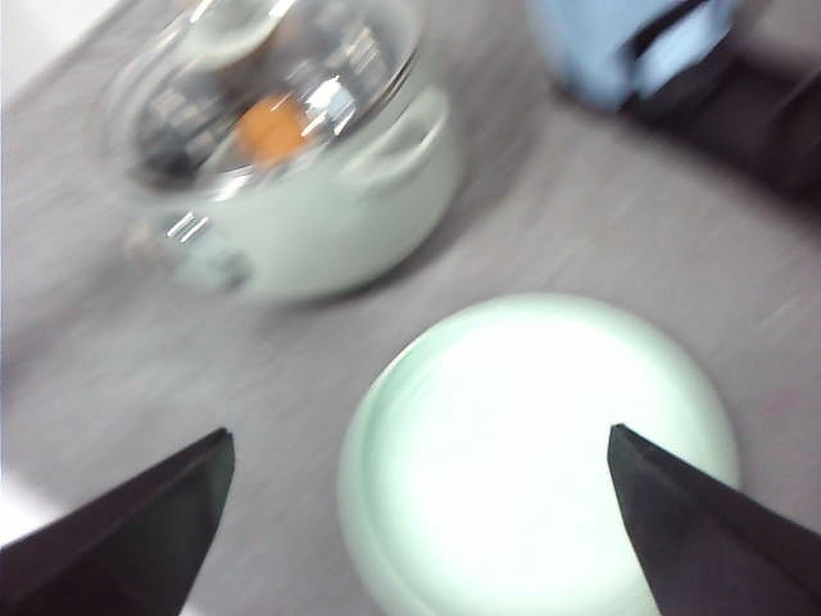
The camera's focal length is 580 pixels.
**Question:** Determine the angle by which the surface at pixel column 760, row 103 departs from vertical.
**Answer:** 87°

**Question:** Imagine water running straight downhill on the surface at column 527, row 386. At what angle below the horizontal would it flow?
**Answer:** 2°

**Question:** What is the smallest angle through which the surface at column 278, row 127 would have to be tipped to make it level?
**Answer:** 12°

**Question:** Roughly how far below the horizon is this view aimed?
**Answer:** 53°

